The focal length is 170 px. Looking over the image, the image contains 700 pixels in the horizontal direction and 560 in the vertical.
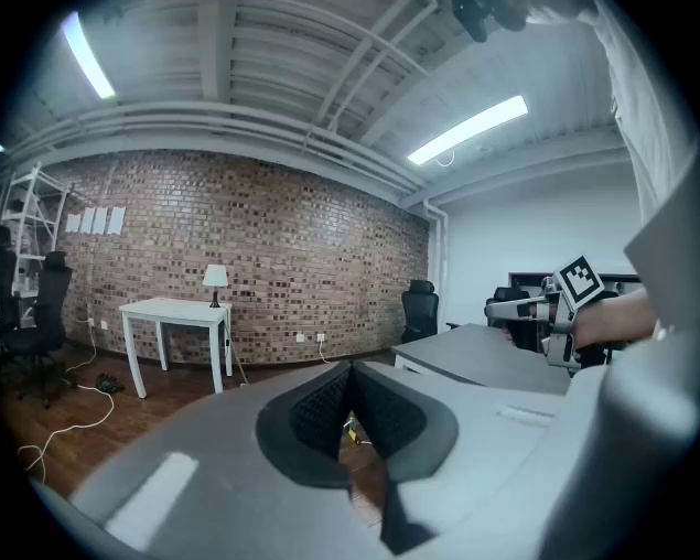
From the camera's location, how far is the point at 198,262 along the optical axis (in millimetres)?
1279

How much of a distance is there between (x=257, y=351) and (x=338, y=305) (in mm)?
1075

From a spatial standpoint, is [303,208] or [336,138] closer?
[336,138]

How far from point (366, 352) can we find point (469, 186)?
2739mm

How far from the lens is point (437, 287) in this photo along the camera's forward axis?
2551 mm

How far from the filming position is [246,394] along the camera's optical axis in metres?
0.065

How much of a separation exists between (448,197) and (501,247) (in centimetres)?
102.9

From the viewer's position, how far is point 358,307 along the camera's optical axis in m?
2.186

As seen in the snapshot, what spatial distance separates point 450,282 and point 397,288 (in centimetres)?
88.1

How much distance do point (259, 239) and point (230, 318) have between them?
0.856 m

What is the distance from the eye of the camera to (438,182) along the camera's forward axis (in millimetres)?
1938

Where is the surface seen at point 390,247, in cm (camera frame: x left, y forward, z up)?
(-61.5, 244.2, 49.1)

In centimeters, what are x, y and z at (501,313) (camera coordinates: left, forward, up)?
(-23.8, 20.7, -5.3)

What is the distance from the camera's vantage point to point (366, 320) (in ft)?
7.390

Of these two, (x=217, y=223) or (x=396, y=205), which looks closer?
(x=217, y=223)

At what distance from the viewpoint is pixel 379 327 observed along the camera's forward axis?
7.796ft

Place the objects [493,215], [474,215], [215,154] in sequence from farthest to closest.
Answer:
[474,215] > [493,215] > [215,154]

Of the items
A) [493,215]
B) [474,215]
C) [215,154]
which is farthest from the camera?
[474,215]

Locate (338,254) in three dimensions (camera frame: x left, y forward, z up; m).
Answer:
(0.136, 2.026, 0.320)

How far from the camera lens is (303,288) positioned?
1822 mm

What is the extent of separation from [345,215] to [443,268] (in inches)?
65.33

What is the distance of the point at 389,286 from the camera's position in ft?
8.035

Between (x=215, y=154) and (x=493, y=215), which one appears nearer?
(x=215, y=154)
